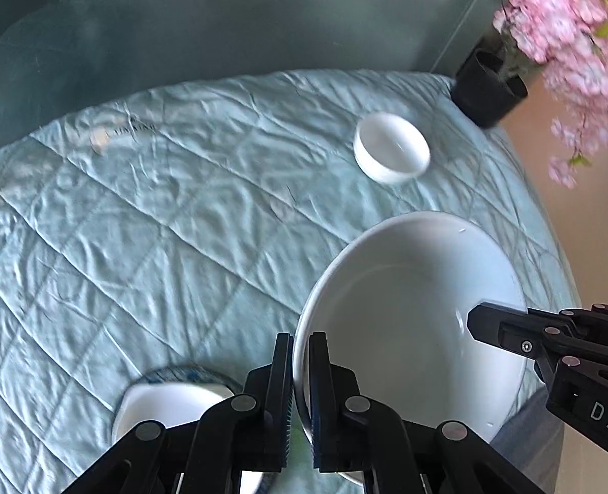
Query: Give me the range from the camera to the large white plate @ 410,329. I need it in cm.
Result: That's 14.5 centimetres.
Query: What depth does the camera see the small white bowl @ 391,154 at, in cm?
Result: About 41.7 centimetres from the camera.
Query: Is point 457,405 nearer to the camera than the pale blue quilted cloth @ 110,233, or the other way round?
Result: Point 457,405 is in front.
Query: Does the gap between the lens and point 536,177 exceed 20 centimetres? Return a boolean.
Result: True
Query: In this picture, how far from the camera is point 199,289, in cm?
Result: The camera is 31.8 centimetres from point 199,289.
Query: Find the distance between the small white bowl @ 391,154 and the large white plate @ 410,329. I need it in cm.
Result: roughly 32.9 centimetres
